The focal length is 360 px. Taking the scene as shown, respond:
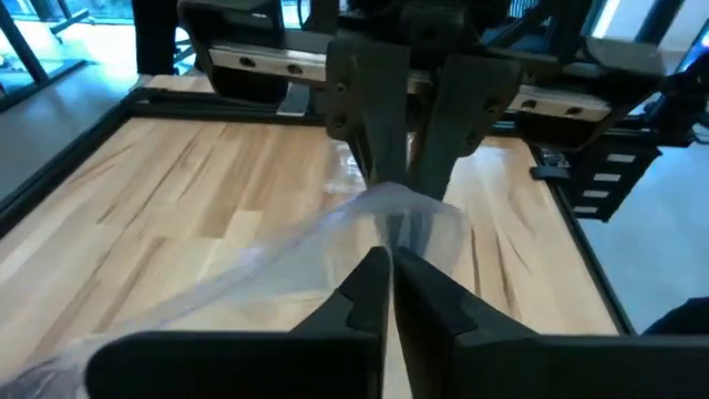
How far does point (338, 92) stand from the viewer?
0.442 ft

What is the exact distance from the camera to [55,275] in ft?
1.35

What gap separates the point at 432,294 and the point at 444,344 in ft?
0.04

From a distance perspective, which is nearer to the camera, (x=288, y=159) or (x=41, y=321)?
(x=41, y=321)

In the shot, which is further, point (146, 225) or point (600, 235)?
point (600, 235)

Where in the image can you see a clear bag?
[331,239]

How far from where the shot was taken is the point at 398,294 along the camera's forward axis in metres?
0.09

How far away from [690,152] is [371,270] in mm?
2611

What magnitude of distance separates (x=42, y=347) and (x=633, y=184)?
0.91 meters

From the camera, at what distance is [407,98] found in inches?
5.59

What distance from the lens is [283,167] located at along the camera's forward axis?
0.57 metres

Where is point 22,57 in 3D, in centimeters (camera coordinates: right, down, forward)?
(-230.6, -100.5, 245.2)

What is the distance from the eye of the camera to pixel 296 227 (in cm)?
47.1

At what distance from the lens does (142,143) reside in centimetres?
61.3

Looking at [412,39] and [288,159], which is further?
[288,159]

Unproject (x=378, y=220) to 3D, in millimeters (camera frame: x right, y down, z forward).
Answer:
(7, 6, 122)

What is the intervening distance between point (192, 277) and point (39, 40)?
4.08m

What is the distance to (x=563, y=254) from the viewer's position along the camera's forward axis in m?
0.44
